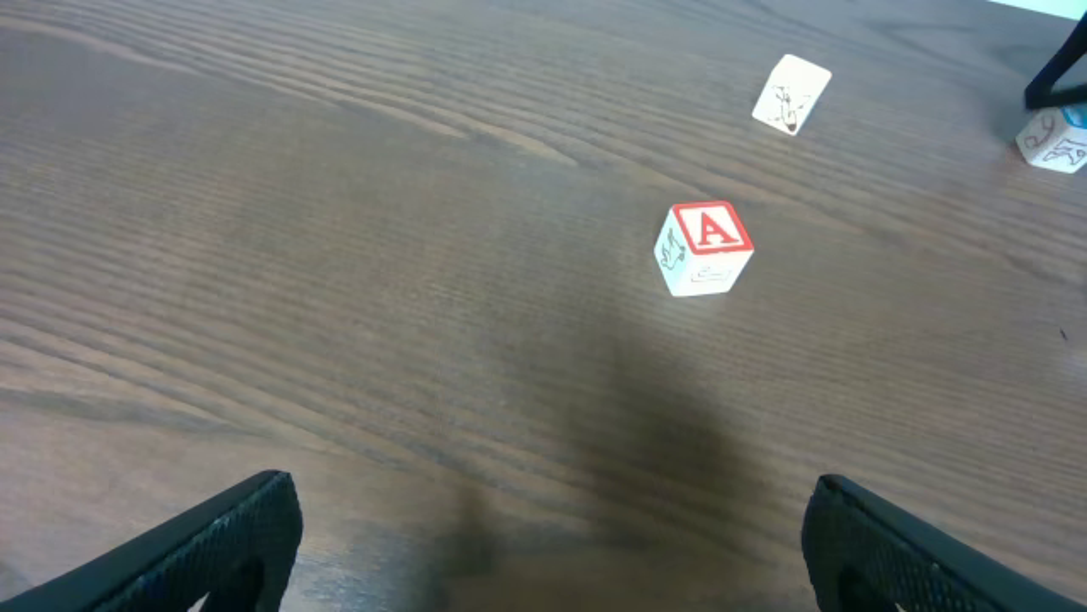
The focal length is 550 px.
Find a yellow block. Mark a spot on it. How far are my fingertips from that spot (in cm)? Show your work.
Where the fingertips would meet: at (541, 502), depth ≈ 9.5 cm
Yellow block: at (794, 94), depth ≈ 32.2 cm
Ahead = object depth - fingertip depth = 32.2 - 9.5 = 22.7 cm
Right of the fingertips ≈ 14.6 cm
Down from the fingertips ≈ -15.9 cm
Distance = √(ahead² + right² + down²) = √(22.7² + 14.6² + (-15.9)²) = 31.3 cm
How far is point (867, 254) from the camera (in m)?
0.284
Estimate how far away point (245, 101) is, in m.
0.294
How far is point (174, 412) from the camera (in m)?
0.197
